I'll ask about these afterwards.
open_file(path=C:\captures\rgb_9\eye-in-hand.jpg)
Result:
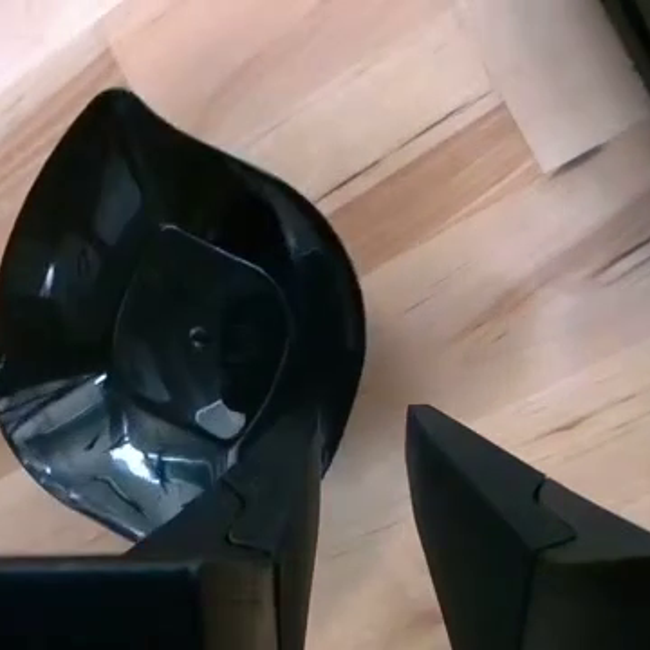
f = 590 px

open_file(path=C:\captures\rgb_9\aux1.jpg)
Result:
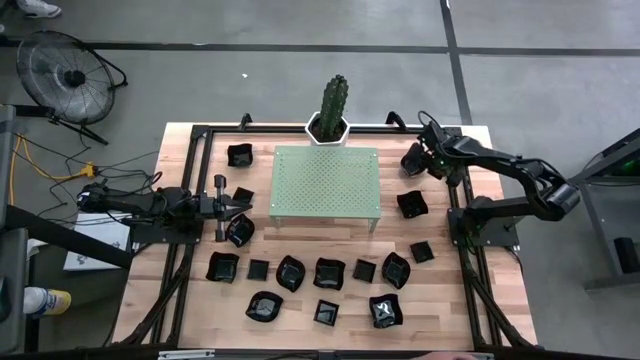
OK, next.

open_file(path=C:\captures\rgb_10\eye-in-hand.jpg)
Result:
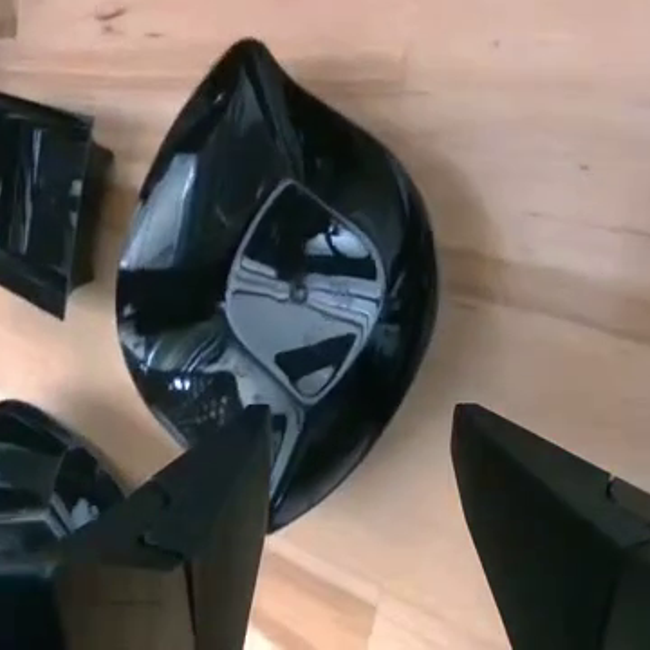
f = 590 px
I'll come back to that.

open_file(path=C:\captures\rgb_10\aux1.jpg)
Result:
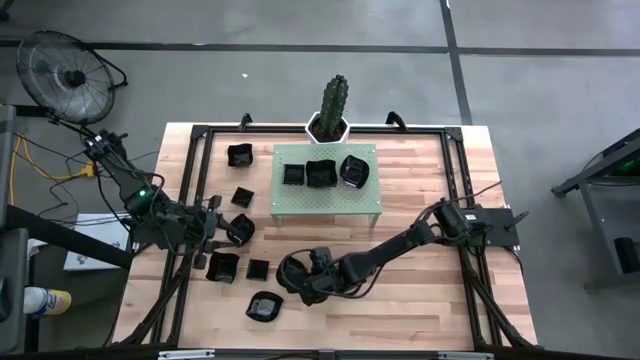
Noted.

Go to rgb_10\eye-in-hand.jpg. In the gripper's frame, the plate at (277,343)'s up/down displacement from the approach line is 0.9 cm up.
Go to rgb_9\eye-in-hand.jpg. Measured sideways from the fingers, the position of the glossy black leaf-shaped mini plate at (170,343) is 4.6 cm left.
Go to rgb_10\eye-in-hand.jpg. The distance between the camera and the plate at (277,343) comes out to 12.2 cm.
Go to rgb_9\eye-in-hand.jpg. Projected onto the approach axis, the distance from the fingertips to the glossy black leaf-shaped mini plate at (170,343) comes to 3.6 cm.
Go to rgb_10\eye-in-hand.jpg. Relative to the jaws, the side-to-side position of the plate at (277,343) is 1.8 cm left.
